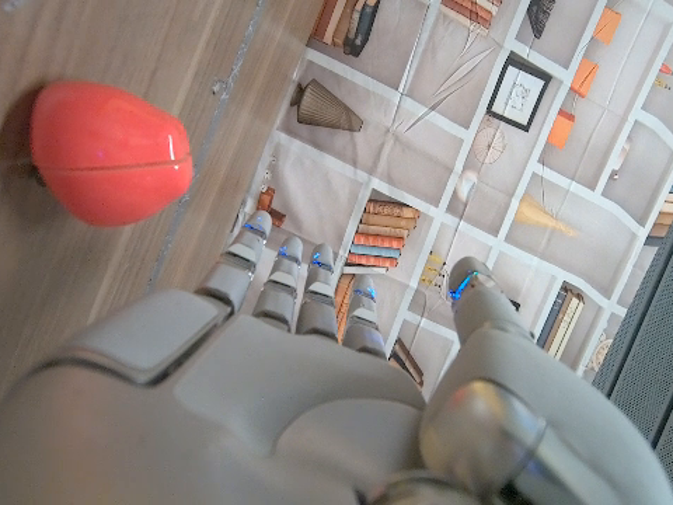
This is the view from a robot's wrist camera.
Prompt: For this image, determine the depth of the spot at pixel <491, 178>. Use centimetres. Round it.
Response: 63 centimetres

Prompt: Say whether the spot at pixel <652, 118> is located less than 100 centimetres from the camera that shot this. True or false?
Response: true

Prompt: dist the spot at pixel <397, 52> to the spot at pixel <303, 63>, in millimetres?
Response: 175 millimetres

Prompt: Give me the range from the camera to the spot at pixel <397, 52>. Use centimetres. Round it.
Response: 59 centimetres

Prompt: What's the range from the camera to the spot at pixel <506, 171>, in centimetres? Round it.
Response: 63 centimetres

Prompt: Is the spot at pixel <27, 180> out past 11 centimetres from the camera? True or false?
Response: true

